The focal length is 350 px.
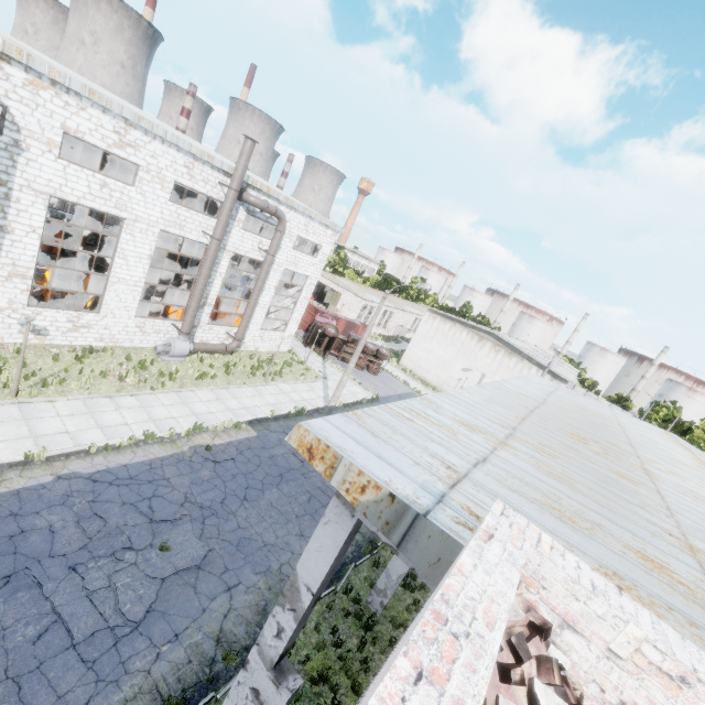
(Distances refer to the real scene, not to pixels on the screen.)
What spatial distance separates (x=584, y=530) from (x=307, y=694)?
29.6ft

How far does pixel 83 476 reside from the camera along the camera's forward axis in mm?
11570

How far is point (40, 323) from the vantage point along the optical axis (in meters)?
16.4

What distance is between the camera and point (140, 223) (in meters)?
17.4

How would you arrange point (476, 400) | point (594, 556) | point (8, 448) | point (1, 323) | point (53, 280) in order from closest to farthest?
point (594, 556), point (476, 400), point (8, 448), point (1, 323), point (53, 280)

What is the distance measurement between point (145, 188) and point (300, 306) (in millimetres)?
14092

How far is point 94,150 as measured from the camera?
1137 inches

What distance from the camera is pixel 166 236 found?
40625mm

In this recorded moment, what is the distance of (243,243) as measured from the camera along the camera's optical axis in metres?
22.3

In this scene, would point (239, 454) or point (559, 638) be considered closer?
point (559, 638)

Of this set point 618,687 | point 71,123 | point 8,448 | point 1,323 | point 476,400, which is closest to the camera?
point 618,687

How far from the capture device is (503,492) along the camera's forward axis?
4141mm

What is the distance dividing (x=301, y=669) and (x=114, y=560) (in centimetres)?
586

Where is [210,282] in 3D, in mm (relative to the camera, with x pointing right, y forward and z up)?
(-8809, 21938, 4353)

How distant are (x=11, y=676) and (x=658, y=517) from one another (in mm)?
12135

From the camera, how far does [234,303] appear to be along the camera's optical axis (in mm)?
28094

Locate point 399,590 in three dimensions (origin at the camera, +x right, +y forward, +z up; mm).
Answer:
(1726, 12992, -8790)

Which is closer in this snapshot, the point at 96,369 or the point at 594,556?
the point at 594,556

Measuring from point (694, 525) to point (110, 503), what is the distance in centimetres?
1431

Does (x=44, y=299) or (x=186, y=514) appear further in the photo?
(x=44, y=299)

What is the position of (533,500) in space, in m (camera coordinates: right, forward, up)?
(2.18, 4.24, -1.78)

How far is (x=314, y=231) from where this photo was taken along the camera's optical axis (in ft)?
85.8

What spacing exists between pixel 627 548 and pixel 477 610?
11.7 feet
